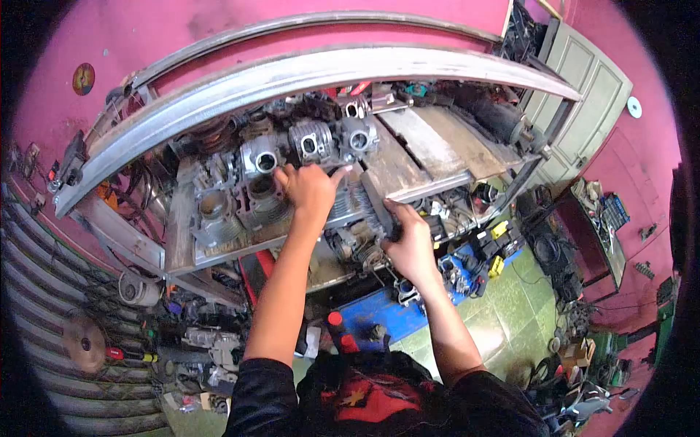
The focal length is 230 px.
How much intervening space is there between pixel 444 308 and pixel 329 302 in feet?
3.75

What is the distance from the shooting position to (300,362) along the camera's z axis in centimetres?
114.1

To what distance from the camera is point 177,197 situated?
0.57m

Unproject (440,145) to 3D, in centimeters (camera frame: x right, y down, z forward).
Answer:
(33.1, -25.3, 69.0)

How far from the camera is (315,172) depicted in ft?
1.38

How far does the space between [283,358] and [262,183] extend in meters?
0.39

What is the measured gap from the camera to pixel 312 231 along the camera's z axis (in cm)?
38.7

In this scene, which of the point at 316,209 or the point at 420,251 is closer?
the point at 420,251

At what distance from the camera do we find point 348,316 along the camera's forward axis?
3.136ft

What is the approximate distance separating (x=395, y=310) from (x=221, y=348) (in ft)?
3.14

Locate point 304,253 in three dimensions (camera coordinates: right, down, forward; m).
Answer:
(-0.067, 0.058, 0.375)

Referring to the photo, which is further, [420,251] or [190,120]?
[420,251]

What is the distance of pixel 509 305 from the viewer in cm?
136.7

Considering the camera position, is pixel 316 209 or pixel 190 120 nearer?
pixel 190 120

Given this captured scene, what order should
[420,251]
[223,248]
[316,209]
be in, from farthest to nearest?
1. [223,248]
2. [316,209]
3. [420,251]

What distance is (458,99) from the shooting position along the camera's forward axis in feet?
2.57

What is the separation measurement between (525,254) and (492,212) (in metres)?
0.90

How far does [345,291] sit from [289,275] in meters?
1.09

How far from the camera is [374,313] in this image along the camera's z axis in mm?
973

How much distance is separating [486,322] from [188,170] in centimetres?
191.7

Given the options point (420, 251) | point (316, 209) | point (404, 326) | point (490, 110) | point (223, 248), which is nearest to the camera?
point (420, 251)

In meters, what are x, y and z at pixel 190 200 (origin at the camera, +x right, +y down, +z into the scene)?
(-0.465, -0.058, 0.568)

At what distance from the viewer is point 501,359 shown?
111.0 cm
